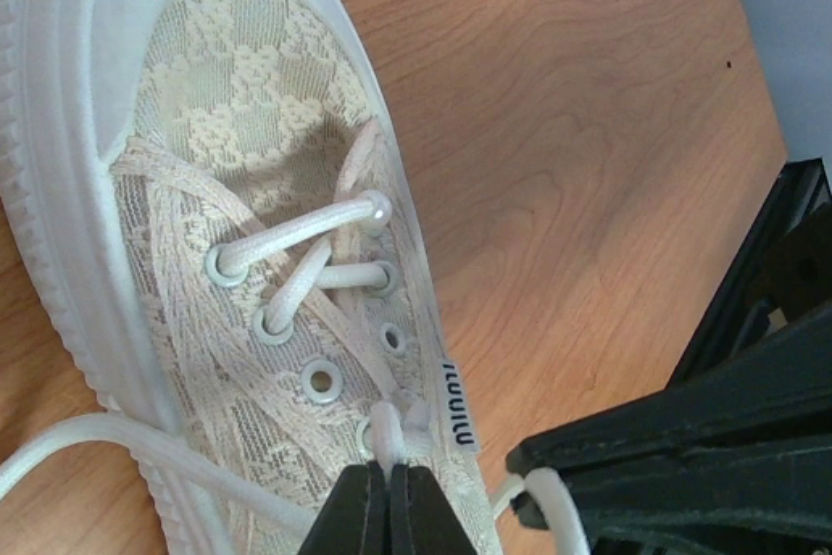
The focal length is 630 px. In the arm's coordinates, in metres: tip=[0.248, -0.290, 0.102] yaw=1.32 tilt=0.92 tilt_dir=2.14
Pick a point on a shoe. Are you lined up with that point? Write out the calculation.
Shoe: pixel (202, 181)
Spot straight below the gripper: (266, 481)
Error right in the image ≈ -0.014 m
Error up in the image ≈ 0.059 m
Image right, in the arm's axes = (cos(yaw), sin(yaw)) = (cos(1.32), sin(1.32)) = (0.248, 0.969)
Image up, in the arm's axes = (-sin(yaw), cos(yaw)) = (-0.969, 0.248)
Move = error right · image right + error up · image up = -0.014 · (0.248, 0.969) + 0.059 · (-0.969, 0.248) = (-0.061, 0.001) m
New position = tip + move = (0.248, -0.290) + (-0.061, 0.001) = (0.187, -0.289) m
Length of the move = √((-0.061)² + 0.001²) = 0.061 m
Lined up (within 0.02 m)? 0.061 ≥ 0.02, so no
